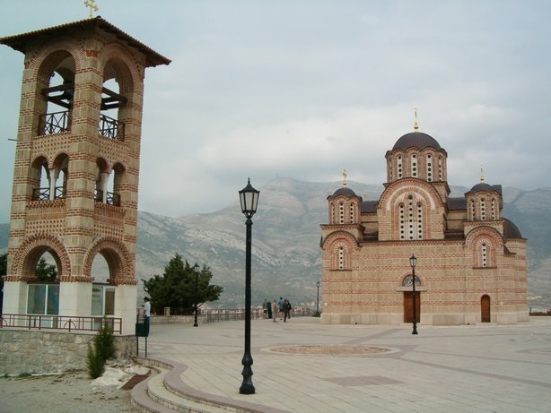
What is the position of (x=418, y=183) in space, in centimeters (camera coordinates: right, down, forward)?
(993, -162, 3969)

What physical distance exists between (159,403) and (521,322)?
113ft

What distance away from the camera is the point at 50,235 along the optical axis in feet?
77.9

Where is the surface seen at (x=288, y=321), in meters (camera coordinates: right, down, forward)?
(0.97, 8.59, 42.75)

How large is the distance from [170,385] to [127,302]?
1355 cm

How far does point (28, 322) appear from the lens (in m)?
23.2

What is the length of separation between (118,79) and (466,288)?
2531 centimetres

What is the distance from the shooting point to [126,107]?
26.9 meters

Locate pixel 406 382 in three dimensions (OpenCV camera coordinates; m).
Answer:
(2.89, 3.89, 12.66)

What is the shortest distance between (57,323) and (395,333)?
648 inches

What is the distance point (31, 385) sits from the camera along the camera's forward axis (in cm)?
1736

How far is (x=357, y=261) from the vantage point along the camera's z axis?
39.5 m

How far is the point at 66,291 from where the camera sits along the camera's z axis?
74.8 ft

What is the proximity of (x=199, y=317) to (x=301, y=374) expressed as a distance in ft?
86.7

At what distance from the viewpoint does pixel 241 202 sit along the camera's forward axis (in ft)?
40.4

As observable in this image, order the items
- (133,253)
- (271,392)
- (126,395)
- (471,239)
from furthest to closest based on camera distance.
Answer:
1. (471,239)
2. (133,253)
3. (126,395)
4. (271,392)

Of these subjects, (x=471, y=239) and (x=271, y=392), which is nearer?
(x=271, y=392)

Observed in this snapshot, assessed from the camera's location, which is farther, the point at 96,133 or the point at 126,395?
the point at 96,133

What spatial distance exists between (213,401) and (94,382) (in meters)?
6.77

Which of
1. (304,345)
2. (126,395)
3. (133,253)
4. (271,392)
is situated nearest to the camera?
(271,392)

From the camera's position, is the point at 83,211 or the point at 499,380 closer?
the point at 499,380

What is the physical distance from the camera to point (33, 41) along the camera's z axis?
25.8m

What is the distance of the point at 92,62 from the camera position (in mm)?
24406
